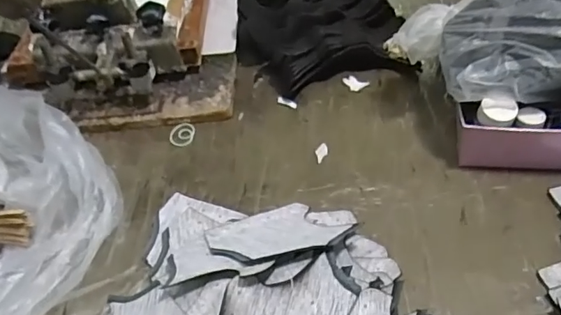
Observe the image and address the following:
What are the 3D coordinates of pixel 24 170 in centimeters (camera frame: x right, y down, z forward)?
(-28.9, 1.5, 57.5)

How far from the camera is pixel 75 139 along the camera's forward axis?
1.912 feet

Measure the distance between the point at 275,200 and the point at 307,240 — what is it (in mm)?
106

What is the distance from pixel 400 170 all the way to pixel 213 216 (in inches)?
8.28

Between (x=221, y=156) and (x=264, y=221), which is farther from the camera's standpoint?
(x=221, y=156)

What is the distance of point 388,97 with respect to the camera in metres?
0.646

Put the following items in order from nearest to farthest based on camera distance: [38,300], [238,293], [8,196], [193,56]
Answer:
[238,293] < [38,300] < [8,196] < [193,56]

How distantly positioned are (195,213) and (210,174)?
71 mm

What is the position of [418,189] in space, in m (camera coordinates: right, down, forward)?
(0.148, 0.035, 0.527)

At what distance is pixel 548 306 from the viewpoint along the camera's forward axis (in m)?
0.408

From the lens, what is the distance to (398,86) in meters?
0.658

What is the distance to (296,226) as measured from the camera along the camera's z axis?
1.573ft

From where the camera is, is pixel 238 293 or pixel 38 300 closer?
pixel 238 293

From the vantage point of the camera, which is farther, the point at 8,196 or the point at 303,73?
the point at 303,73

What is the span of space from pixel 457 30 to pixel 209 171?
31.8 centimetres

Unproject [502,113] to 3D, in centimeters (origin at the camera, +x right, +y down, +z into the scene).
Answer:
(22.3, -4.5, 49.4)

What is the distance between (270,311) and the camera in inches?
15.98

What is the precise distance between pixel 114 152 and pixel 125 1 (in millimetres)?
201

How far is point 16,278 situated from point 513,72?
1.708ft

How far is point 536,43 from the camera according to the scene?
1.554ft

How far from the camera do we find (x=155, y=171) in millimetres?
603

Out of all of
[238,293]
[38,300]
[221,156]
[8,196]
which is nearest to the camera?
[238,293]

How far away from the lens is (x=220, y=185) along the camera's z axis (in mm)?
575
